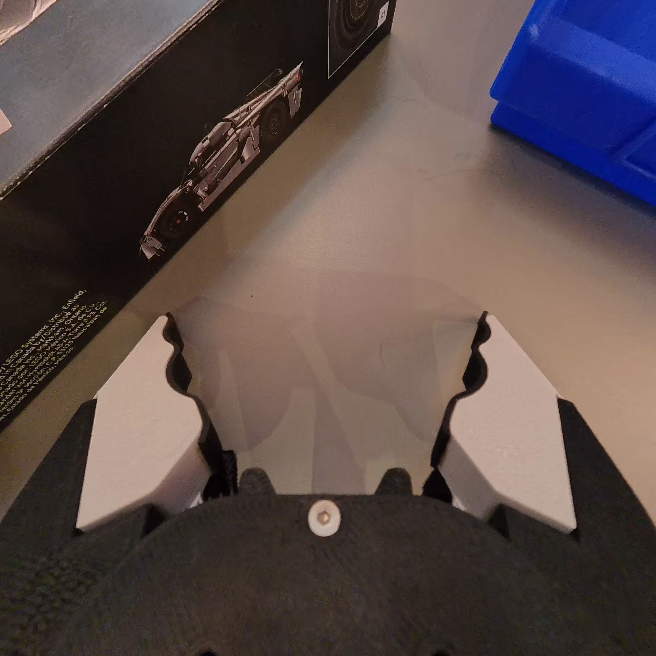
Input: what is distance between the box seen at 160,149 and the blue plastic bin seen at 582,99
No need to be exact.
Output: Around 17 centimetres
Input: How far off is the blue plastic bin seen at 582,99 from whoever took this picture? No need to be exact.
Output: Around 11 centimetres
Input: How much is the distance from the point at 389,332 to the point at 521,470? No need to be exact.
Output: Around 9 centimetres
Input: Compute the depth of the point at 389,332 in camera coordinates. No need to be exact.
Output: Around 14 centimetres
Input: Is the camera more than 6 centimetres away from the box seen at 160,149?
Output: Yes
Input: Say the depth of the point at 639,235. No need to be exact.
Output: Around 15 centimetres
Input: How far away from the viewer does the point at 521,470 sit? No need to be exact.
Output: Around 6 centimetres
Input: camera to the point at 566,365 distance pls
No need to be exact.
Output: Around 14 centimetres
